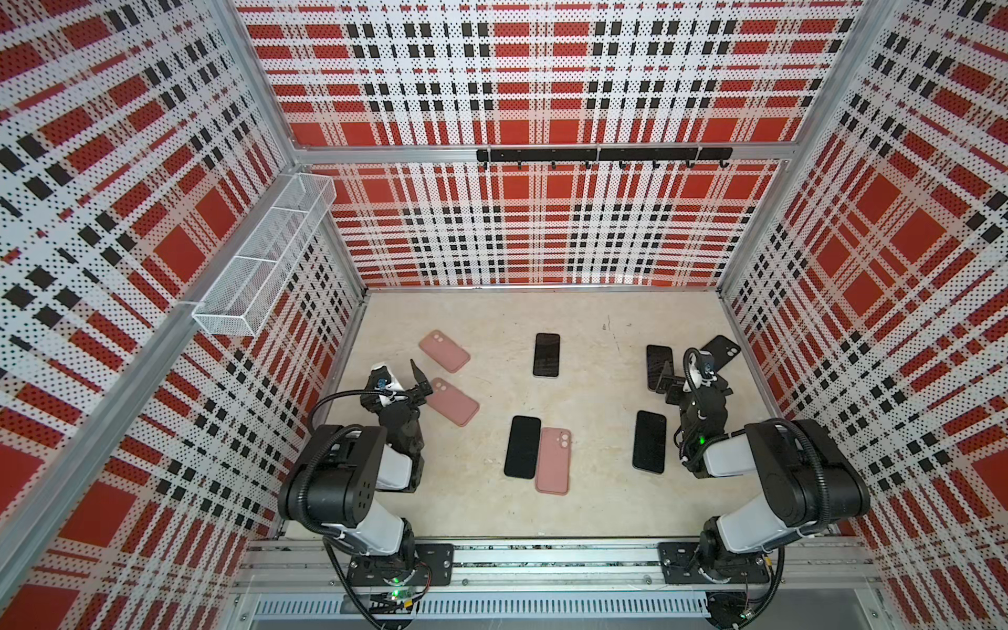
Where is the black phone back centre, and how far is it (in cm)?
(546, 349), 107.7 cm
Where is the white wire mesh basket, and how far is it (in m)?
(247, 292), 0.711 m
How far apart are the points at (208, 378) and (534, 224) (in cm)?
82.0
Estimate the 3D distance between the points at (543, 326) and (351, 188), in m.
0.636
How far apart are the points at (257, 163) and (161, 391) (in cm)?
49.6
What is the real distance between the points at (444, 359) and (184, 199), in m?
0.635
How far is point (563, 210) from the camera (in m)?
1.074
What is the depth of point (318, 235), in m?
1.057
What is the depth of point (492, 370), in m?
1.048
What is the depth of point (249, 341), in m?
0.789
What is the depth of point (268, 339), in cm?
84.6
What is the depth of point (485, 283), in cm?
128.6
